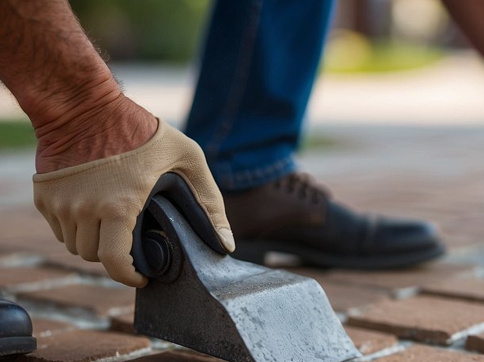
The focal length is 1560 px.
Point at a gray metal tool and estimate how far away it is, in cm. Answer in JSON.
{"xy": [227, 296], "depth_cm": 133.4}
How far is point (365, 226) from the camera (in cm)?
179.2
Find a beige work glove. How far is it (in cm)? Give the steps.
Position in the image: (122, 196)
Opposite edges: (50, 223), (208, 171)
Span in the image = sqrt((208 - 50)**2 + (223 - 171)**2) = 166 px
Actual span ~ 14.2 cm
Distance = focal length * actual span / span in the image = 1560 * 14.2 / 166 = 133.4 cm
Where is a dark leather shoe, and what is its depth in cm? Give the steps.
Position in the image: (322, 229)
Opposite edges: (226, 211), (443, 251)
Span in the image = sqrt((443 - 226)**2 + (251 - 211)**2) = 221 px
Actual span ~ 25.1 cm
Distance = focal length * actual span / span in the image = 1560 * 25.1 / 221 = 177.2 cm
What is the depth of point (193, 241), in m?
1.357
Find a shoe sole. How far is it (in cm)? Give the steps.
Position in the image: (335, 259)
Opposite edges: (234, 252), (439, 256)
Span in the image = sqrt((439 - 234)**2 + (256 - 252)**2) = 205 px
Actual span ~ 23.7 cm
Distance = focal length * actual span / span in the image = 1560 * 23.7 / 205 = 180.4 cm
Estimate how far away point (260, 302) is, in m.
1.343
